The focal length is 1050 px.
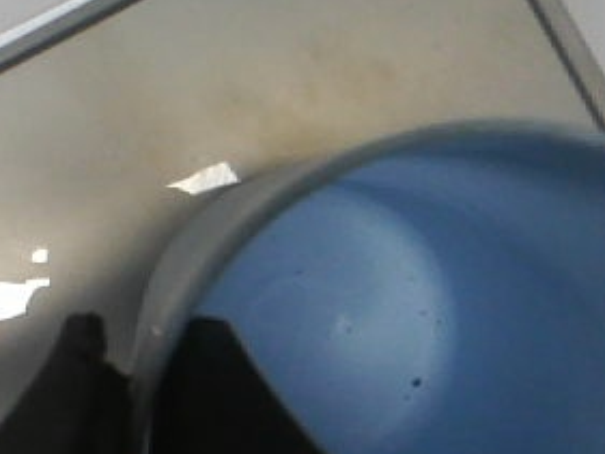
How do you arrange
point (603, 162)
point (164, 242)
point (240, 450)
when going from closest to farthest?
point (240, 450)
point (603, 162)
point (164, 242)

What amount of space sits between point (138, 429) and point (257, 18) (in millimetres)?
101

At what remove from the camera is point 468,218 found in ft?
0.595

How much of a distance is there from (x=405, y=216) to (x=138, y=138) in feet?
0.162

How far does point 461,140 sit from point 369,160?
0.016 meters

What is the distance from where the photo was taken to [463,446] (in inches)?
7.30

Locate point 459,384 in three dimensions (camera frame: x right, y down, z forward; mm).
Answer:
(27, 27, 191)

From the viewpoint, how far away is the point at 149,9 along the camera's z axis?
0.616 ft

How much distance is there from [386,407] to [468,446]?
0.017m

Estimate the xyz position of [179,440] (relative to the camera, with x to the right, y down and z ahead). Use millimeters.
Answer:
(-12, 21, 103)

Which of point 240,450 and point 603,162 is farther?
point 603,162

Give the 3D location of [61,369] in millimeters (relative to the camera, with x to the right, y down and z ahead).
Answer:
(-26, 15, 112)

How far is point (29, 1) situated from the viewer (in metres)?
0.220

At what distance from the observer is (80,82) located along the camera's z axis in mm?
185

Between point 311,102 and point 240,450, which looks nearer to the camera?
point 240,450

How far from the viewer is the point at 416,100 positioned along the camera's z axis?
0.651 feet

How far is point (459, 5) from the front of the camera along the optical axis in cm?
20.0

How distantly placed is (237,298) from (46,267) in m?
0.035

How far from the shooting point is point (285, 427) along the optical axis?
99mm

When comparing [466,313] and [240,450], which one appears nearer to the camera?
[240,450]

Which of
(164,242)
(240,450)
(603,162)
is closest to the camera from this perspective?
(240,450)

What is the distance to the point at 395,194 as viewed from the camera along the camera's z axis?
0.188 m
